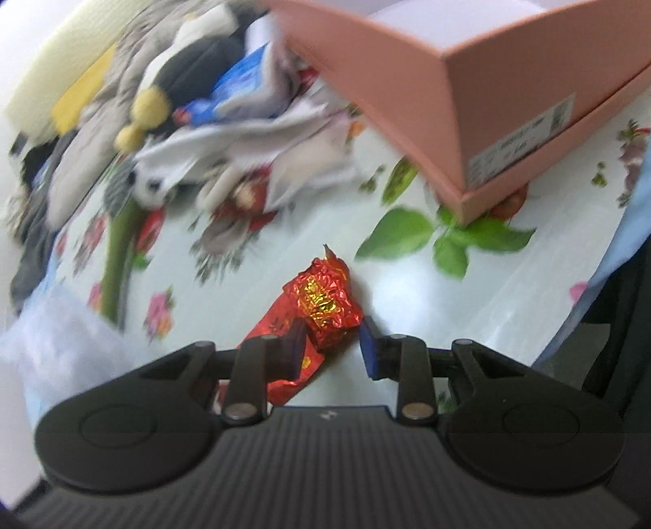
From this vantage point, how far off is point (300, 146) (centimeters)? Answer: Somewhere near 23.6 centimeters.
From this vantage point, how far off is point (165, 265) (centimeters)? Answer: Somewhere near 28.8 centimeters.
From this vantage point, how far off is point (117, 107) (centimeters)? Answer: Somewhere near 46.3 centimeters.
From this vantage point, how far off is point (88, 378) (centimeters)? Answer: Somewhere near 14.2 centimeters.
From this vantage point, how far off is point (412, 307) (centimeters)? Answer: Somewhere near 17.2 centimeters.
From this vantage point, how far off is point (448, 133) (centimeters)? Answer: Somewhere near 11.7 centimeters.
